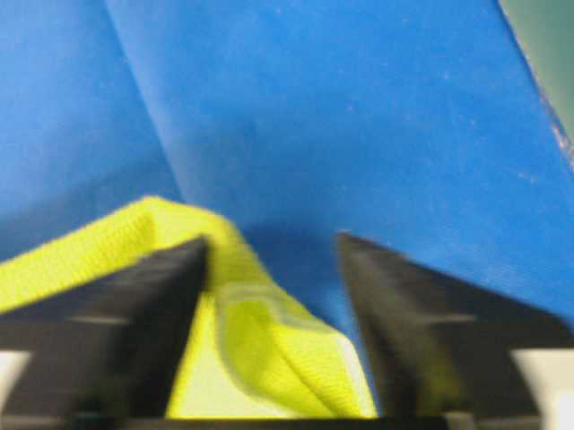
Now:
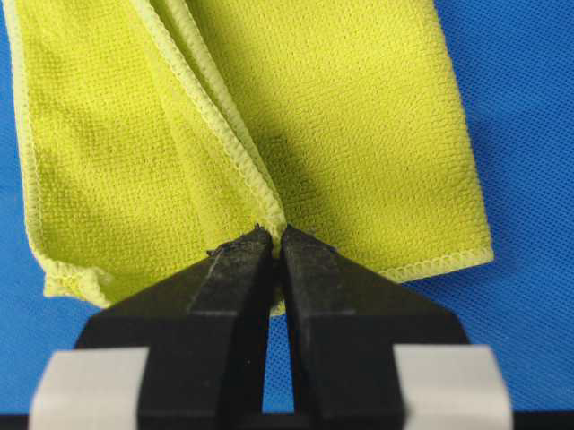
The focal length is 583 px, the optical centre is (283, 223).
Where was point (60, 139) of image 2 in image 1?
out of view
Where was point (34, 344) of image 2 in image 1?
out of view
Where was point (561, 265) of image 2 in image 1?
out of view
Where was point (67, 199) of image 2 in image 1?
out of view
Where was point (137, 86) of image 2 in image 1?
out of view
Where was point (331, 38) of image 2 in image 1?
out of view
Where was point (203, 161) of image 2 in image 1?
out of view
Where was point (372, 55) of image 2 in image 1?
out of view
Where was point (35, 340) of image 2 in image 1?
out of view
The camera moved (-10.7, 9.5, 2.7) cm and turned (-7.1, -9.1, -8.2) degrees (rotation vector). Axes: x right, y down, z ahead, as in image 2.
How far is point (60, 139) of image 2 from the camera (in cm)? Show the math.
Same point in image 1: out of view, so can't triangulate
Estimated depth ~ 18.7 cm
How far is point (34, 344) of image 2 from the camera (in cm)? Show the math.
Same point in image 1: out of view, so can't triangulate
Estimated depth ~ 20.2 cm
